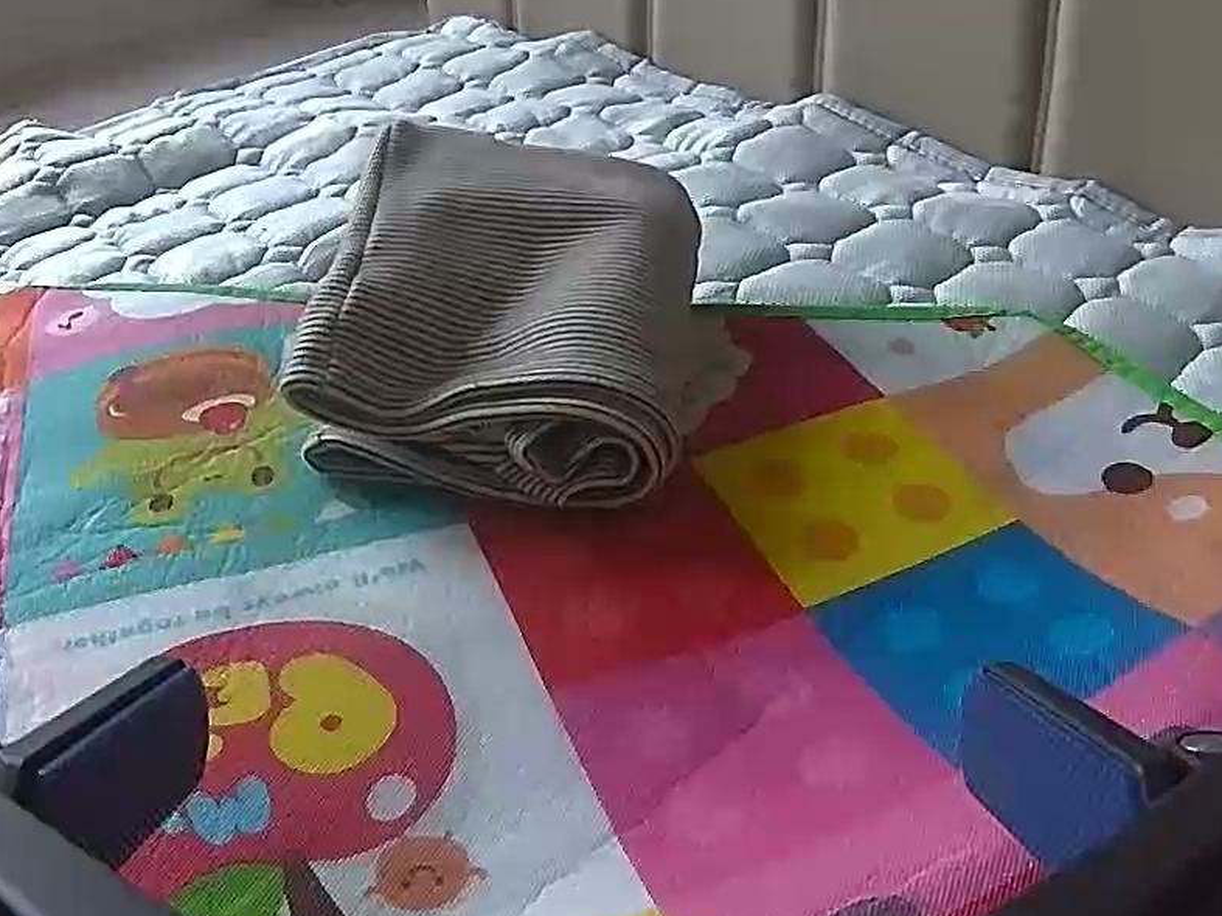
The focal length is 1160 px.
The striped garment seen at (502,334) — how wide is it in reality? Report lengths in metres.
0.195 metres
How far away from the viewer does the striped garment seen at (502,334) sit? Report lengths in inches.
19.0 inches
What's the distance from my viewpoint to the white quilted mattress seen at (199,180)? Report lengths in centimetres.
83.8 centimetres
